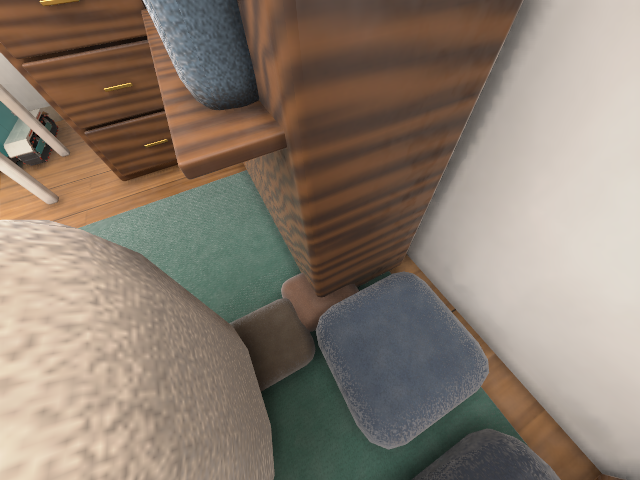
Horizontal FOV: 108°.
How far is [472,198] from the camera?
1.674 ft

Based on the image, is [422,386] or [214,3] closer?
[214,3]

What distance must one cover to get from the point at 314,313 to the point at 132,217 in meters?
0.924

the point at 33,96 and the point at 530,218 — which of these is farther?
the point at 33,96

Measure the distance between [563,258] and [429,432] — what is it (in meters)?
0.471

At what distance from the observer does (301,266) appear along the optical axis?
2.348 ft

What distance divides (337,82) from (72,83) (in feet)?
3.819

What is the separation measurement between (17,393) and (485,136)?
0.640 metres

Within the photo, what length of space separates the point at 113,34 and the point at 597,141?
1.328 meters

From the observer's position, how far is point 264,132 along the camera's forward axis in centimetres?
28.9

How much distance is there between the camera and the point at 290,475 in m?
0.513

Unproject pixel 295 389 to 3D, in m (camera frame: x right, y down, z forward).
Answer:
(-0.064, 0.390, 0.606)

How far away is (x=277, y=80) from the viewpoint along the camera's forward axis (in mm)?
237

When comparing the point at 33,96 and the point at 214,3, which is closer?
the point at 214,3

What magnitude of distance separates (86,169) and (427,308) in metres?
1.761

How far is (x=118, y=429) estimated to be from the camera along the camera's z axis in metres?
0.163

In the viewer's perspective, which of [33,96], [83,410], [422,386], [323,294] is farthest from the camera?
[33,96]

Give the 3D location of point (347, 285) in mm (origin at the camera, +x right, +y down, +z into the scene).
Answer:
(83, 137, 698)

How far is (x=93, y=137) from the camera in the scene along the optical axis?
0.975 meters

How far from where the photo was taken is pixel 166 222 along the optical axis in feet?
3.210

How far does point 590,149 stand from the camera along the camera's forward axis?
1.042 feet

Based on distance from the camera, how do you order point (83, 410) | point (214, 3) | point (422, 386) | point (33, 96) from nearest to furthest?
point (83, 410) → point (214, 3) → point (422, 386) → point (33, 96)

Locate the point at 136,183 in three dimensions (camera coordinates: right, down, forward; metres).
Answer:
(-0.918, -0.283, 1.161)
